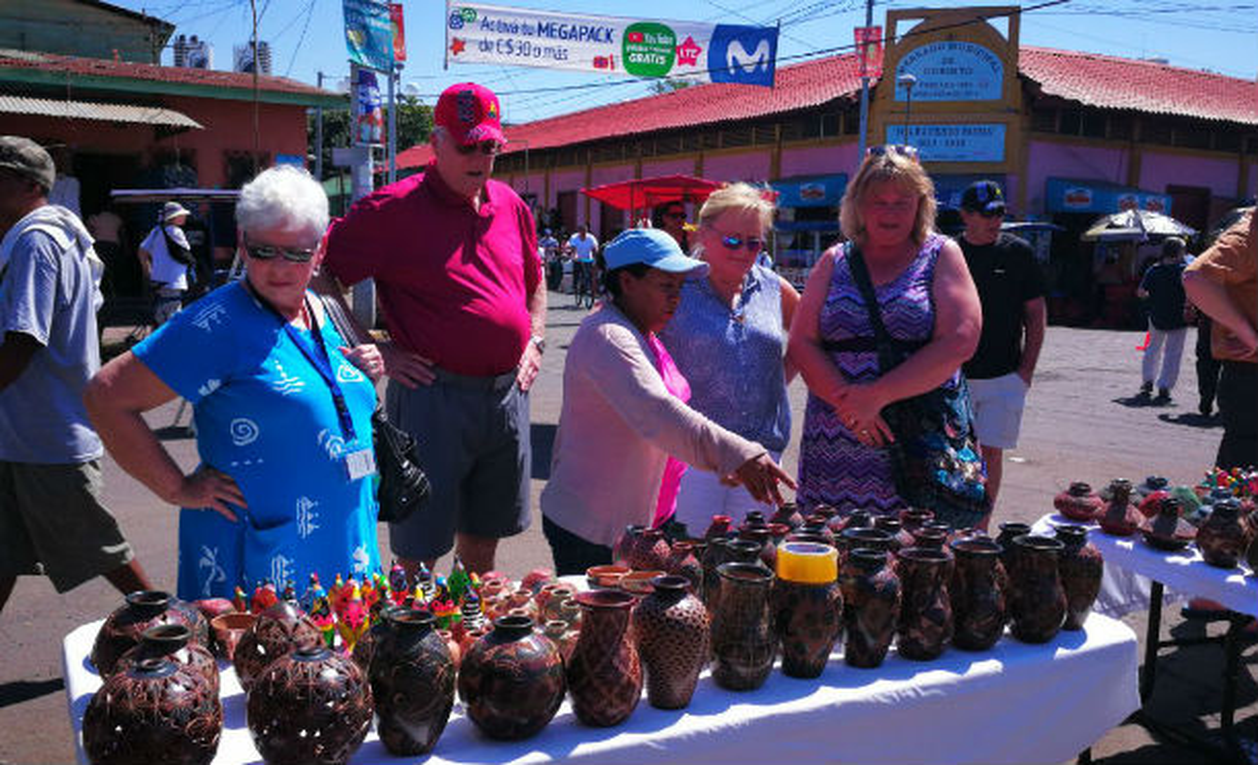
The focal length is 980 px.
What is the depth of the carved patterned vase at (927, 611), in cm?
201.2
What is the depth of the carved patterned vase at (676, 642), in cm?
173.4
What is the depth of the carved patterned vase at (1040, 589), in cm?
215.2
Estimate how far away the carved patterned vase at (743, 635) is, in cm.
182.3
